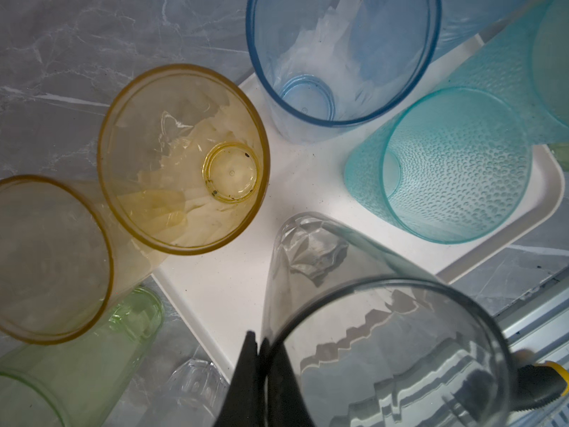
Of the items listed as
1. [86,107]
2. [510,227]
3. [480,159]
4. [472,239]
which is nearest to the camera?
[472,239]

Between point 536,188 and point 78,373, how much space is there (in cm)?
40.9

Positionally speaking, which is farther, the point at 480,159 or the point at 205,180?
the point at 205,180

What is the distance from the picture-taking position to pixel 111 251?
11.2 cm

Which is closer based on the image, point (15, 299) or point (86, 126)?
point (15, 299)

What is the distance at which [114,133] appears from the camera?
10.9cm

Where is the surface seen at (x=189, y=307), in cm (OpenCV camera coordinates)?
(-10.7, 9.8, 26.0)

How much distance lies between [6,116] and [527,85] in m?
0.448

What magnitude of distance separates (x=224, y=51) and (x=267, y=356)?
0.854 ft

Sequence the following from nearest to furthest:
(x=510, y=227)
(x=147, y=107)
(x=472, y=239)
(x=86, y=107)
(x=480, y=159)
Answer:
1. (x=147, y=107)
2. (x=472, y=239)
3. (x=480, y=159)
4. (x=86, y=107)
5. (x=510, y=227)

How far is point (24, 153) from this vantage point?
0.790 feet

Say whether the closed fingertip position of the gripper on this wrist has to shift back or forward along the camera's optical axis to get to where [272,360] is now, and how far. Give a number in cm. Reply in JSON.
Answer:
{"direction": "back", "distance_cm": 1.7}

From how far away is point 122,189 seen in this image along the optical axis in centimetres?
11.4

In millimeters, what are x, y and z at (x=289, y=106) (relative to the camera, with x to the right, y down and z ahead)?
(2, -45, 109)

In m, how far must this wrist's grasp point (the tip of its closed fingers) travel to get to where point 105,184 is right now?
0.101

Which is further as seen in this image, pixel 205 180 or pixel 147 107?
pixel 205 180

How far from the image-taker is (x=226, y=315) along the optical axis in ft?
0.864

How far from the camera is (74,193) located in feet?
0.356

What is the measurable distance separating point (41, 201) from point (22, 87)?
0.234 metres

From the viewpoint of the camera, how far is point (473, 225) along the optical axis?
0.154 meters

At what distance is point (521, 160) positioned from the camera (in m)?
0.143

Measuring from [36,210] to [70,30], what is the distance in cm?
23.2

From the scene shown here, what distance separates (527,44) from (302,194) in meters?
0.171

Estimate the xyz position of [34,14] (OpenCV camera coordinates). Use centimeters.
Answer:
(-26.4, -19.7, 22.6)

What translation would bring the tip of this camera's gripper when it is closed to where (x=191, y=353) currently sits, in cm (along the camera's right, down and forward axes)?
(-9.9, 10.2, 17.6)

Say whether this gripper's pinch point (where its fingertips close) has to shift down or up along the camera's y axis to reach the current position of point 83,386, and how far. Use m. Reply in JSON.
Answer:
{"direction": "down", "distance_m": 0.051}

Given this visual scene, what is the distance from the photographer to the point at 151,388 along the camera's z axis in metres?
0.274
